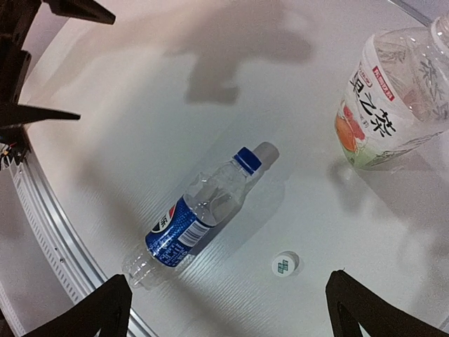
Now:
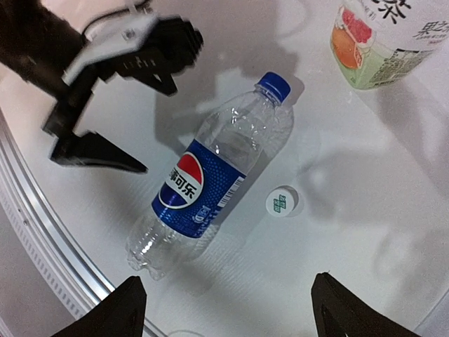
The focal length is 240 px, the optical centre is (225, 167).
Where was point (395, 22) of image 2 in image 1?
[383, 136]
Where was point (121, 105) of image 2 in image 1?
[151, 173]
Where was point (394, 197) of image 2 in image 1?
[383, 259]
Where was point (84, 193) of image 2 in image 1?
[119, 244]
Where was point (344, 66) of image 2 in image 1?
[345, 148]
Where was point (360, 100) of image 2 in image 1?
[358, 176]
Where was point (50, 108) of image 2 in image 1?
[84, 163]
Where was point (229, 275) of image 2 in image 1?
[240, 318]
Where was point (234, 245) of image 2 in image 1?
[245, 295]
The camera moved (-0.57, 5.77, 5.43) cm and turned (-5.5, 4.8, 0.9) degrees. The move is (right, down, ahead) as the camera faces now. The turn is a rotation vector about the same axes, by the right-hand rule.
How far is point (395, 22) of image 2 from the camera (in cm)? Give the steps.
In image 1: (383, 136)
Lens distortion: too large to triangulate
Depth by eye: about 11.7 cm
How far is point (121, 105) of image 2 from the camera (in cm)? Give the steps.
In image 1: (151, 173)
Lens distortion: too large to triangulate
Depth by eye: about 28.7 cm
